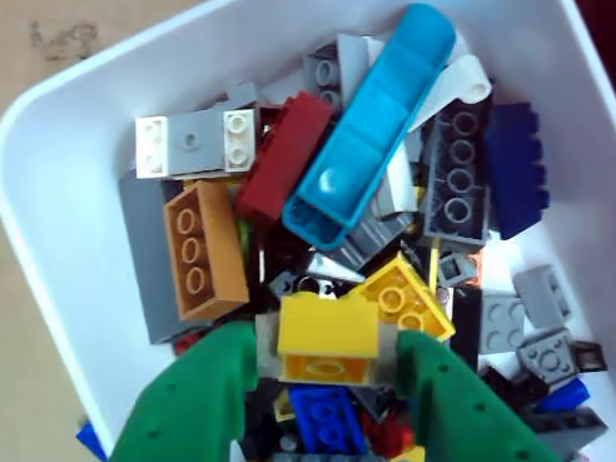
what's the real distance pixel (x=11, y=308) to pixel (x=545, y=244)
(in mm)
220

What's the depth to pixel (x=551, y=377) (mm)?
169

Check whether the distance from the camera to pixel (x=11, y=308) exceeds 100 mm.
Yes

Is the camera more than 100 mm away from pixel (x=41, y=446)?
Yes

